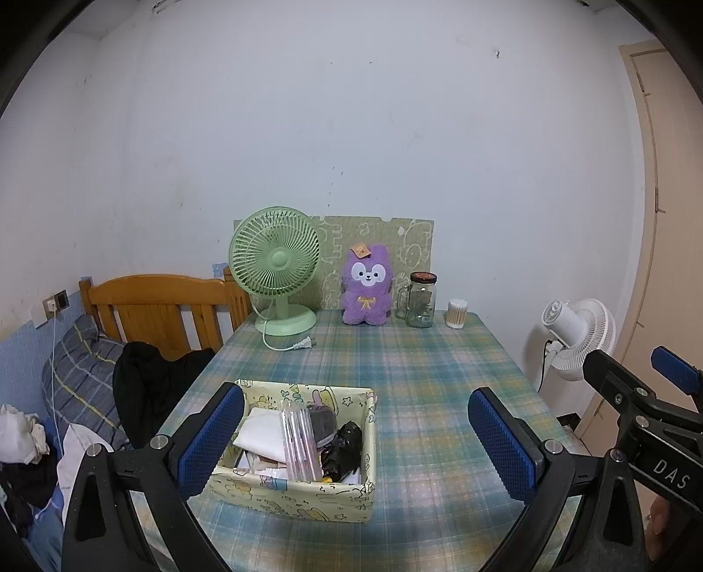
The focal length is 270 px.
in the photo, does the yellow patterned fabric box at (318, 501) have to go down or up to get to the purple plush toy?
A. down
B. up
B. up
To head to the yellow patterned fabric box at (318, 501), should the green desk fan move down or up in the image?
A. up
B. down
B. down
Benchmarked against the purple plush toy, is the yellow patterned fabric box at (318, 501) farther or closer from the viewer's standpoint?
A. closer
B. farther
A. closer
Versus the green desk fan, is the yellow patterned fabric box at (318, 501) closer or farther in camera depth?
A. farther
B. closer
B. closer
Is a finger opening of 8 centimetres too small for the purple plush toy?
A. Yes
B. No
A. Yes
